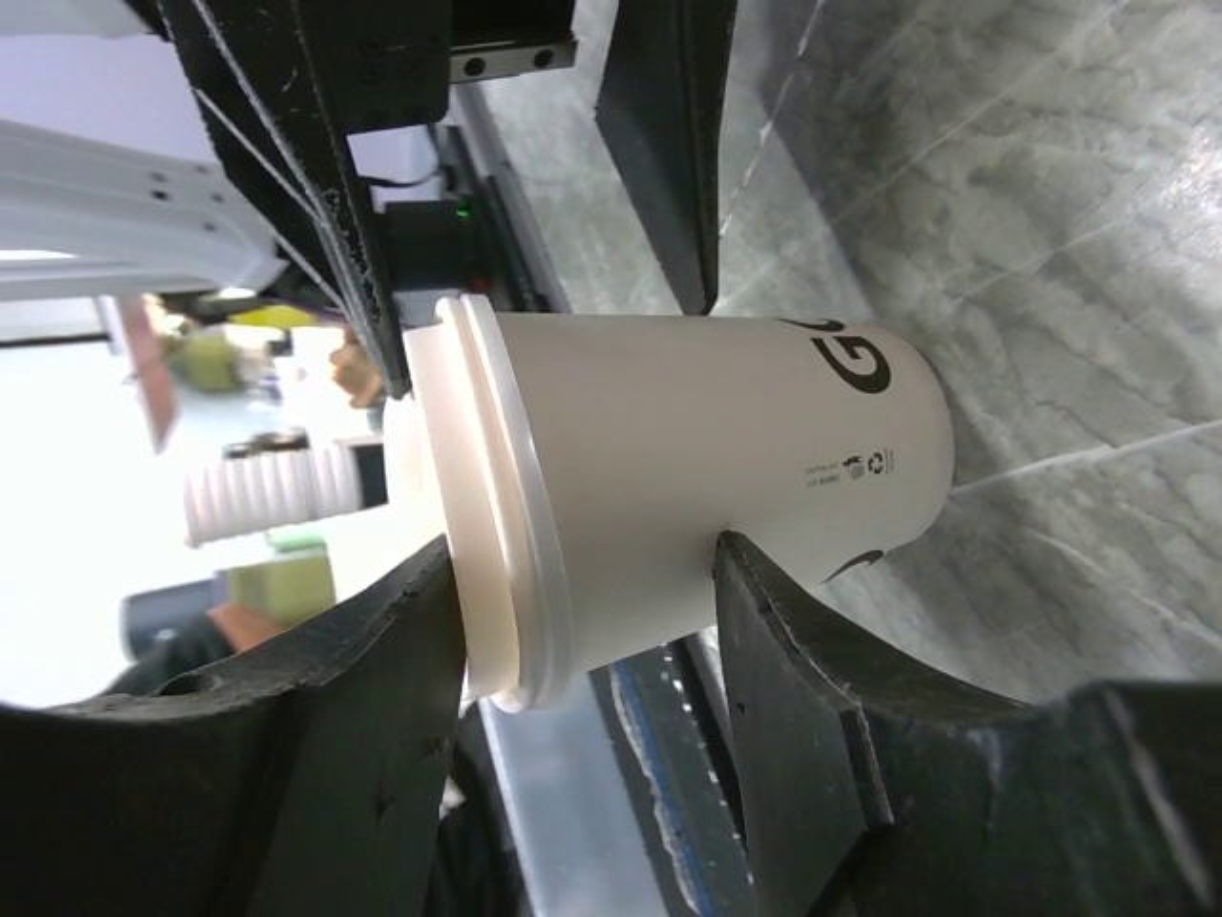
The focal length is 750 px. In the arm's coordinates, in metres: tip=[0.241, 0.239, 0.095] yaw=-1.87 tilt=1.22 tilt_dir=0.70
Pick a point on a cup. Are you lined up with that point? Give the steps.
Cup: pixel (596, 449)
Spot straight below the gripper: (923, 484)
Gap right in the image ≈ 0.010 m (measured parallel to the ground, though from here the point appears left of the landing spot)
Gap up in the image ≈ 0.024 m
Image right, in the arm's axes = (cos(yaw), sin(yaw)) = (cos(-1.87), sin(-1.87)) = (-0.295, -0.956)
Image up, in the arm's axes = (-sin(yaw), cos(yaw)) = (0.956, -0.295)
Move = gap right * image right + gap up * image up = 0.010 * (-0.295, -0.956) + 0.024 * (0.956, -0.295) = (0.020, -0.017) m
Goal = tip + move = (0.241, 0.239) + (0.020, -0.017) = (0.261, 0.222) m
Length of the move = sqrt(0.020^2 + (-0.017)^2) = 0.026 m
Lined up (within 0.02 m)? 0.026 >= 0.02, so no
